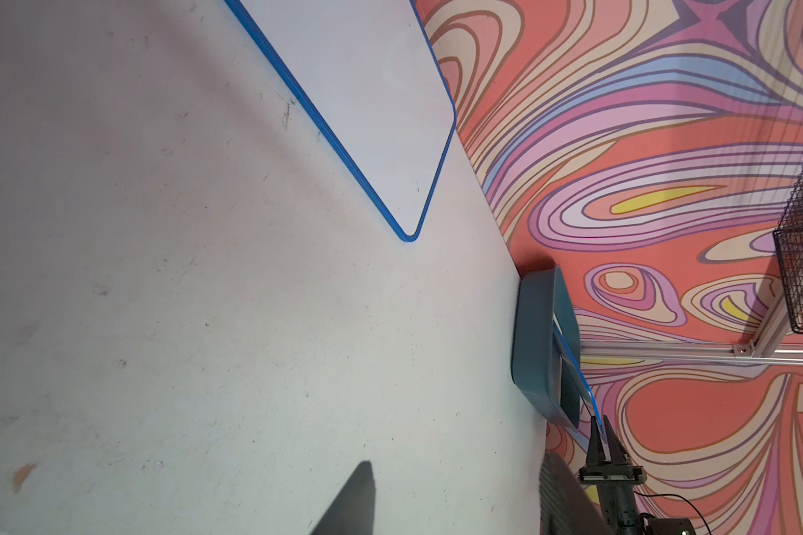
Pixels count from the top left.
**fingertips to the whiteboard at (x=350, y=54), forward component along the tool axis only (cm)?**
25.5

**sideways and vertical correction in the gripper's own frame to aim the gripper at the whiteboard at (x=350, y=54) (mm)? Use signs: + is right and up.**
(-77, 127)

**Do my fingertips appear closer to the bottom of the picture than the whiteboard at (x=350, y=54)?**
yes

